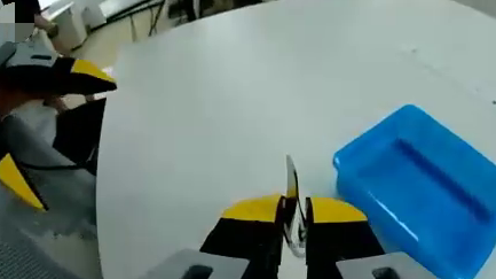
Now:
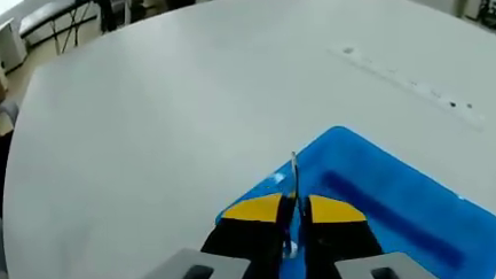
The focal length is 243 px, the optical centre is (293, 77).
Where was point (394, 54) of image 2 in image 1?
[451, 56]
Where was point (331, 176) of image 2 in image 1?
[402, 143]
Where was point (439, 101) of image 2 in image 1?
[485, 99]
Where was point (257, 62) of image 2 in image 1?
[340, 55]
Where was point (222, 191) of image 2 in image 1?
[320, 149]
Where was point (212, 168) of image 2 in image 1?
[312, 133]
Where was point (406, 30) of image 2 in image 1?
[462, 35]
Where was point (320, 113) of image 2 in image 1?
[392, 98]
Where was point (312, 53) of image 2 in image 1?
[384, 50]
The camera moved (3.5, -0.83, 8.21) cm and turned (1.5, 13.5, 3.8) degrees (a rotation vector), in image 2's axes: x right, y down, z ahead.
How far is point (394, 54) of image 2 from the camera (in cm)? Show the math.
In image 1: (451, 56)
Lens distortion: too large to triangulate
Estimated depth ≈ 42.1 cm
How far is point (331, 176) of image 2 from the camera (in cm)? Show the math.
In image 1: (402, 143)
Lens distortion: too large to triangulate
Estimated depth ≈ 19.8 cm
